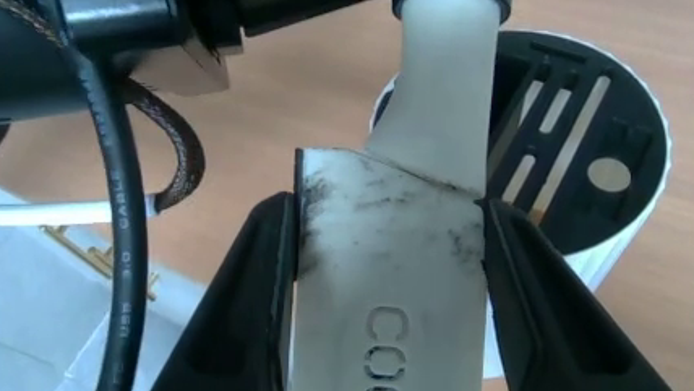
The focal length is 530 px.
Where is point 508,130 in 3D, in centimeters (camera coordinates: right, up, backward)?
(8.5, 3.4, -28.2)

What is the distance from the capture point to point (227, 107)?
0.625m

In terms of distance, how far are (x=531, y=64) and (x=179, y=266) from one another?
0.365 m

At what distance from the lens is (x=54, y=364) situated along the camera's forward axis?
1209 millimetres

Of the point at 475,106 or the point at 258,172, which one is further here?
the point at 258,172

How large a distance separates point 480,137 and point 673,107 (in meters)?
0.477

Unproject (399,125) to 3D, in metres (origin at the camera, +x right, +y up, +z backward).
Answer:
(0.015, 0.019, -0.149)

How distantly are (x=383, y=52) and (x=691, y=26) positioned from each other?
1.108 ft

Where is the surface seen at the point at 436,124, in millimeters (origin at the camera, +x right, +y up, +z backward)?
(25, 19, -147)

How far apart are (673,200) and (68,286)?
3.863 ft

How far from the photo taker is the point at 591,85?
0.288 metres

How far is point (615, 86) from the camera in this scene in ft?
0.939

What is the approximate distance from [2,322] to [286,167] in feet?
2.830

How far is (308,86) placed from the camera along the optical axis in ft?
2.055

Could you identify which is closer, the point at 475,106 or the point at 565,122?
the point at 475,106

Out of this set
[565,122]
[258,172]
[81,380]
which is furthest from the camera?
[81,380]

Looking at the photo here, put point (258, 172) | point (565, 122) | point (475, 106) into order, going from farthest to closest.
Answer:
point (258, 172) > point (565, 122) > point (475, 106)

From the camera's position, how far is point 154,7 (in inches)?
4.39

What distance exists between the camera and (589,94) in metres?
0.287

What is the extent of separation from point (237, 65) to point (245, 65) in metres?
0.011

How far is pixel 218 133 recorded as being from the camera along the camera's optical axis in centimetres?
60.3

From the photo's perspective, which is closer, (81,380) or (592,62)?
(592,62)

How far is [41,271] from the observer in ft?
3.617
